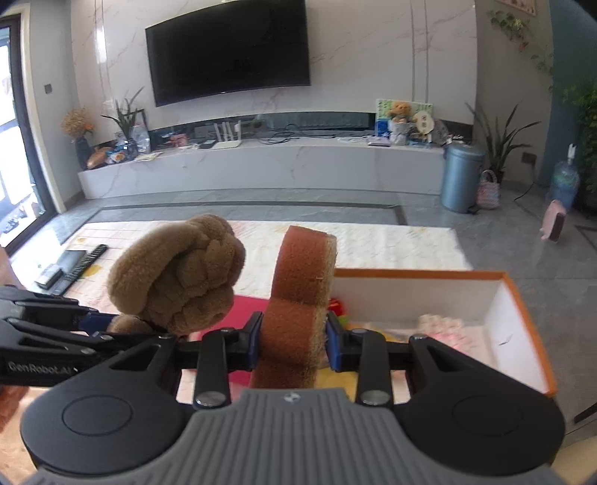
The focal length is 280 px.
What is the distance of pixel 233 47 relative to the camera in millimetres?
1482

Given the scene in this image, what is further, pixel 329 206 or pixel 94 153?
pixel 94 153

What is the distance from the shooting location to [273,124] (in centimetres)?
189.8

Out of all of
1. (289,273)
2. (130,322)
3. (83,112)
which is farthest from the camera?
(83,112)

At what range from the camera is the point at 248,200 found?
6.008 feet

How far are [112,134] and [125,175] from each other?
53.9cm

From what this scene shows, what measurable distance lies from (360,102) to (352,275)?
5.668 ft

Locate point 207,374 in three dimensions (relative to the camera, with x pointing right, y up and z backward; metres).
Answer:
(-0.024, -0.034, -0.069)

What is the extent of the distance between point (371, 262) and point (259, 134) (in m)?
1.695

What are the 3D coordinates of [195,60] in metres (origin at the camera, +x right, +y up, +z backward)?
(-0.708, 1.358, -1.552)

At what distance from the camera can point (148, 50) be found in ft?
4.892

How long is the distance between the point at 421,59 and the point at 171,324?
205.8 centimetres

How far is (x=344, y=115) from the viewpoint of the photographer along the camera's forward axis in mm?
1785

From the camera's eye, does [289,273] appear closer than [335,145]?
Yes

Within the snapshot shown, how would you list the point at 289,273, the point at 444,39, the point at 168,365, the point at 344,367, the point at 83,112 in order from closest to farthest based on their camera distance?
the point at 168,365 < the point at 344,367 < the point at 289,273 < the point at 444,39 < the point at 83,112

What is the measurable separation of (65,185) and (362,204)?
2808 millimetres

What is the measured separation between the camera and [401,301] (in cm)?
39.9

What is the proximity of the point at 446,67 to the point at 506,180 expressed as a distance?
1053mm

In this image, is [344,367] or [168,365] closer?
[168,365]

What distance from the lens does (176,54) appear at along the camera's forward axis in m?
1.520

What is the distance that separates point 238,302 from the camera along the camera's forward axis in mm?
334

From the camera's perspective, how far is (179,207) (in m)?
1.838

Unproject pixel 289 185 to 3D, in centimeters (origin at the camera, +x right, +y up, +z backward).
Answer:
(-4.2, 45.6, -188.1)
